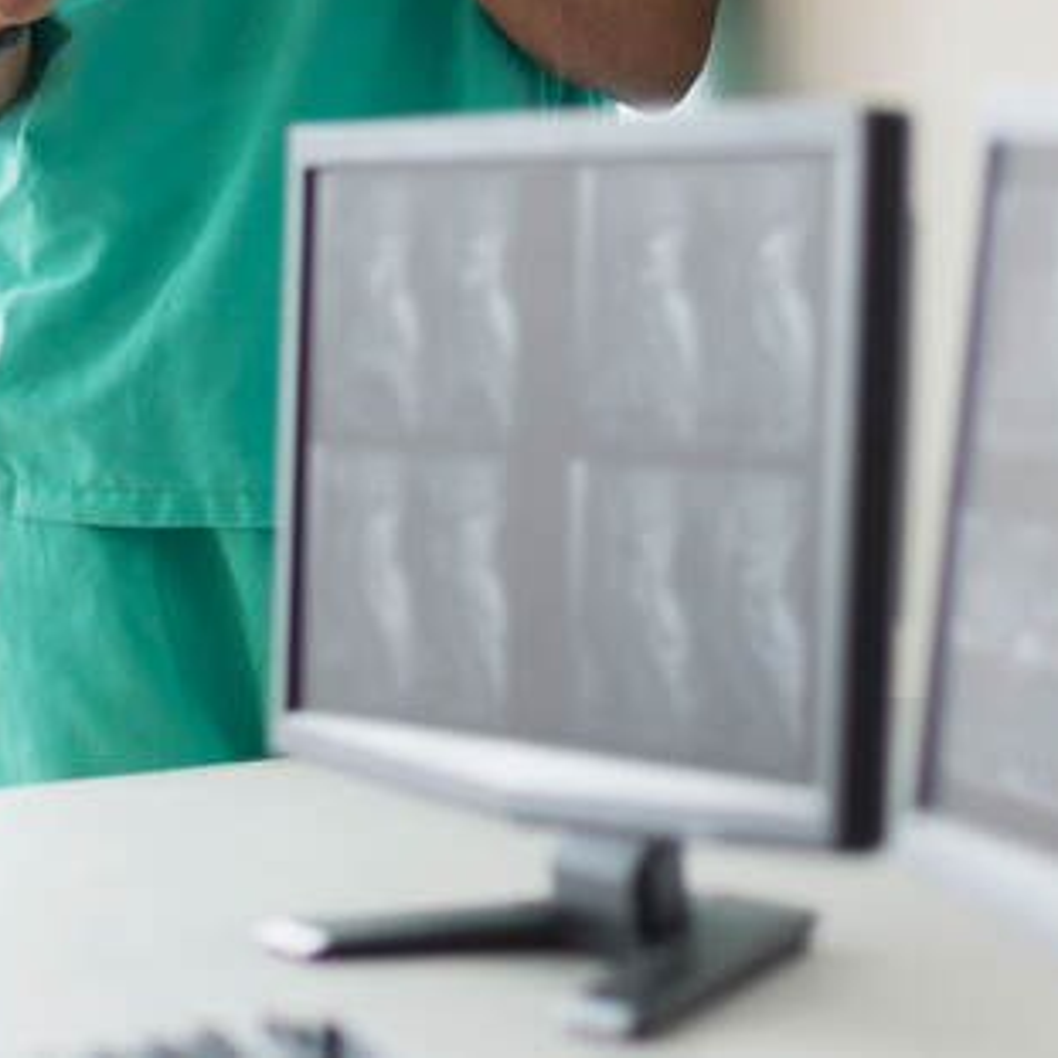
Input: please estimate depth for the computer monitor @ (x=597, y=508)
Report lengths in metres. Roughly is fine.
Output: 1.6 m.
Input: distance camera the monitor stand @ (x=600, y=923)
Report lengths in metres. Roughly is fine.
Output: 1.6 m.
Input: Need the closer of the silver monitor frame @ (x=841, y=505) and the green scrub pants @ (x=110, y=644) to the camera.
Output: The silver monitor frame.
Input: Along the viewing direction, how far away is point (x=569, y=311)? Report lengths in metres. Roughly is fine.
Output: 1.6 m.
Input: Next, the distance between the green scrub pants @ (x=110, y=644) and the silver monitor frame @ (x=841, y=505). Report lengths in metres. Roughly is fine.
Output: 0.8 m.
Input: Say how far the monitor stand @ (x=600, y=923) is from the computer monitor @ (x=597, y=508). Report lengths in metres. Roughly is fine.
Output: 0.2 m.
